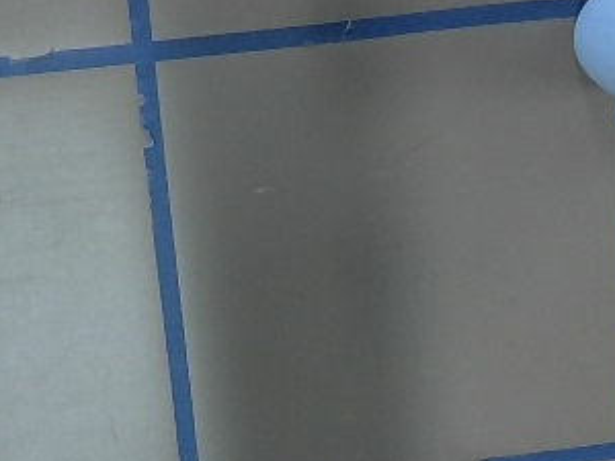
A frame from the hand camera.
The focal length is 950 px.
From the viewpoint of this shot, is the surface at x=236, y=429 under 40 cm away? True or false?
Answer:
False
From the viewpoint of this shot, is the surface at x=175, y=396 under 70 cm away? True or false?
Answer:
True
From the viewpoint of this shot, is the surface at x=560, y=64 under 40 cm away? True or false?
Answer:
False
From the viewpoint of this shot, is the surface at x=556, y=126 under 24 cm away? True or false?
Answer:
False
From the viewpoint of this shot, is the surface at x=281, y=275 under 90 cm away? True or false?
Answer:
True
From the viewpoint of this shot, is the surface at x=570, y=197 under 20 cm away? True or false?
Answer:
False
